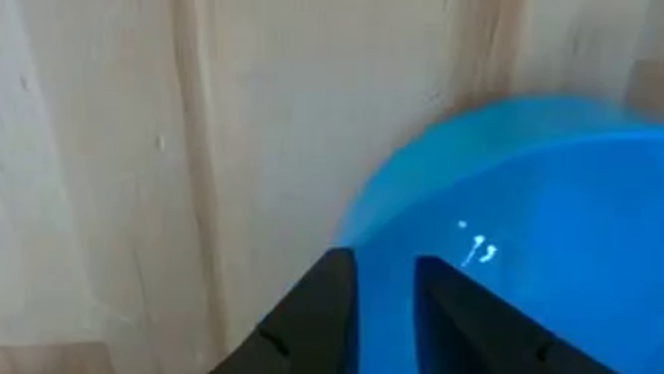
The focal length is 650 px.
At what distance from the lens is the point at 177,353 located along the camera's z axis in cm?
18.3

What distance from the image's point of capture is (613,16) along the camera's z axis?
0.471 feet

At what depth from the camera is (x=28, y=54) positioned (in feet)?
0.451

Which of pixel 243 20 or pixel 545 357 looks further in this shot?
pixel 243 20

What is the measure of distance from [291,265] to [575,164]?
7.5 cm

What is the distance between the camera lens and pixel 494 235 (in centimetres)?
14.9

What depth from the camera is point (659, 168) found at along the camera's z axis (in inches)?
5.32

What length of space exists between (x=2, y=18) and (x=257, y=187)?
6.7 centimetres

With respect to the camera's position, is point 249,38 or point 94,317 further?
point 94,317

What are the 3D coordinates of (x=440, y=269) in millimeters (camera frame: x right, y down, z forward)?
(17, 13, 99)

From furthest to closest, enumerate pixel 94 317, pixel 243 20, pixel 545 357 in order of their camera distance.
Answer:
pixel 94 317, pixel 243 20, pixel 545 357

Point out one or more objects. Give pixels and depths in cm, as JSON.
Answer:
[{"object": "blue bowl", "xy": [645, 283], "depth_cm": 15.1}]

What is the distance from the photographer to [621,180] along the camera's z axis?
13.9 centimetres

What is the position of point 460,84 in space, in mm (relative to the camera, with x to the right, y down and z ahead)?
(30, -24, 149)

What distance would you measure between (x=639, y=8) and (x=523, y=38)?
0.027 meters

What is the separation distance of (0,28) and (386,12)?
8.2cm

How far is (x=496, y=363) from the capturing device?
70 mm

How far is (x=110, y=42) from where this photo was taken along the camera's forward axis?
138mm
